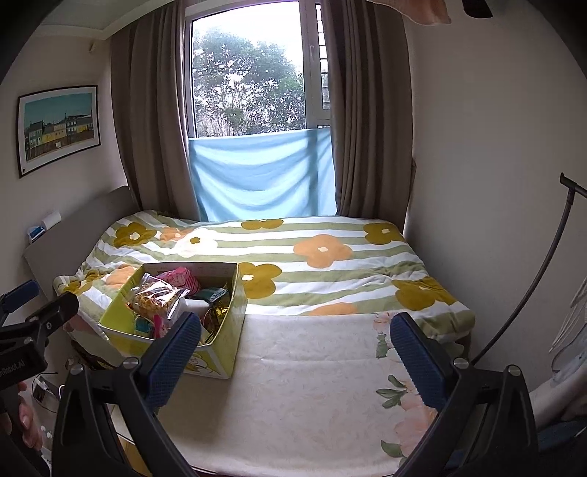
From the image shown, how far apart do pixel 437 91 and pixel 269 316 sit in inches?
50.77

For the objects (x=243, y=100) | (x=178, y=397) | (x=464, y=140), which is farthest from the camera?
(x=243, y=100)

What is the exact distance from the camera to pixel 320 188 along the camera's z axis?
162.3cm

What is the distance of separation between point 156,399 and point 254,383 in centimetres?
38.2

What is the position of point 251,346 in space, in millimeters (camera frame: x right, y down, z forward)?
(-94, 212, 467)

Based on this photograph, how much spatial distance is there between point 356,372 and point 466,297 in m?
0.731

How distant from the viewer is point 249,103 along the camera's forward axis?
1.347 metres

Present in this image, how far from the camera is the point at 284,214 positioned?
172.4 cm

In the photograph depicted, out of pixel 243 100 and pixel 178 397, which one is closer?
pixel 178 397

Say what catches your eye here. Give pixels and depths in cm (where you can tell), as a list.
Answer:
- striped flowered quilt (330,257): 107.9 cm
- cream cloth (312,396): 35.8 cm
- thin dark pole (532,290)
- yellow-green cardboard box (223,352): 36.9 cm

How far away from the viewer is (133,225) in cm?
126.5

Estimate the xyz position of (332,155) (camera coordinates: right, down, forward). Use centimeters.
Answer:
(27.2, -68.7, 149.4)

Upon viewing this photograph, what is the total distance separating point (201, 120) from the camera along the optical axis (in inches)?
55.10

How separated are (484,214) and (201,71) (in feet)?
6.406

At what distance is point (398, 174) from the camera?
1308 millimetres

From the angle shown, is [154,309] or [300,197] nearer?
[154,309]

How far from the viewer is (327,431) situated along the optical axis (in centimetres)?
29.3

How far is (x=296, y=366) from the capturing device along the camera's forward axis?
0.422m
